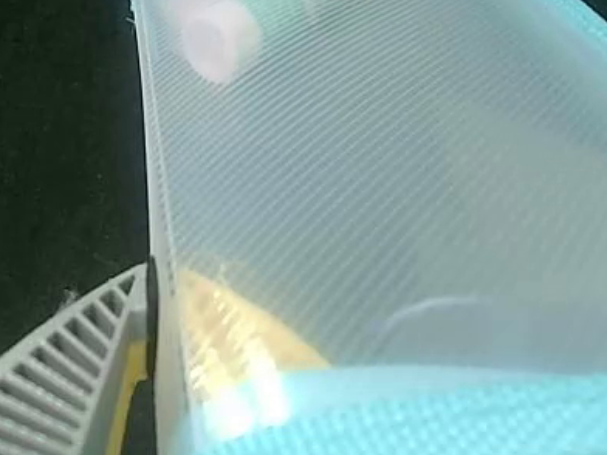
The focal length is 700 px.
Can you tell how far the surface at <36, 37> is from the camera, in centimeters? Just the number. 23.5
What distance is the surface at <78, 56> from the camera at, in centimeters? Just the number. 23.7
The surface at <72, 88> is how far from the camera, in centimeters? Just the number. 23.5
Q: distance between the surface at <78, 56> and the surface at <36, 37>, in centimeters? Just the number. 1.6
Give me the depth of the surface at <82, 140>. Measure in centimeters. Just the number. 23.3
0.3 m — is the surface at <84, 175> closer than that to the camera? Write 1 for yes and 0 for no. 1
